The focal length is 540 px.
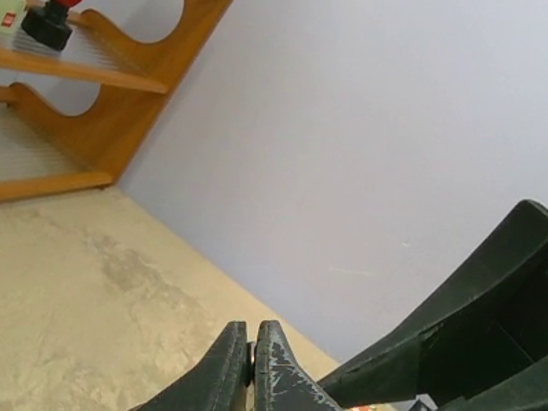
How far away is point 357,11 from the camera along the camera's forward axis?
646 mm

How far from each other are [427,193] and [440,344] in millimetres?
477

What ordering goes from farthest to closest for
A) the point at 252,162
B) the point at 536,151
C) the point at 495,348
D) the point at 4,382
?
the point at 252,162
the point at 536,151
the point at 4,382
the point at 495,348

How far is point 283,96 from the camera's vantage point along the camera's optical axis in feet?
2.238

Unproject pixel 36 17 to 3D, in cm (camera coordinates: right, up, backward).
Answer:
(-21.5, 16.9, -49.5)

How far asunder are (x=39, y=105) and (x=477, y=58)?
54.2cm

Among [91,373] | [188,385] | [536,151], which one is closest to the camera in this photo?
[188,385]

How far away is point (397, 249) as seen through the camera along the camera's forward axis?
2.249 ft

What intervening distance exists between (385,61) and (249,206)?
25.0cm

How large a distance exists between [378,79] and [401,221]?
17.8cm

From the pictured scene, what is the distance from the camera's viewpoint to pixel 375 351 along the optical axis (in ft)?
0.654

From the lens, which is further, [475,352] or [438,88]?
[438,88]

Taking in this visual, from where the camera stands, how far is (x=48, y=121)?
693mm

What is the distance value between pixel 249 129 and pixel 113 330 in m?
0.325

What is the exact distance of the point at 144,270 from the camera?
23.39 inches

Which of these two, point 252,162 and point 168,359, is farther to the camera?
point 252,162

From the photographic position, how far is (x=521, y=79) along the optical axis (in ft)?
2.030

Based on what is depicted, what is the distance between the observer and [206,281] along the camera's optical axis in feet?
2.174

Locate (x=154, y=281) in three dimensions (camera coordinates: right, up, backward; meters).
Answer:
(-0.132, -0.084, -0.590)

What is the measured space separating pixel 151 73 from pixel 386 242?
1.166ft

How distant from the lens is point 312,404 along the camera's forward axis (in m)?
0.087

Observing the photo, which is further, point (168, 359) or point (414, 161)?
point (414, 161)

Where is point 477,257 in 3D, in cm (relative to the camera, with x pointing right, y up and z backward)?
(8.2, -2.1, -21.4)
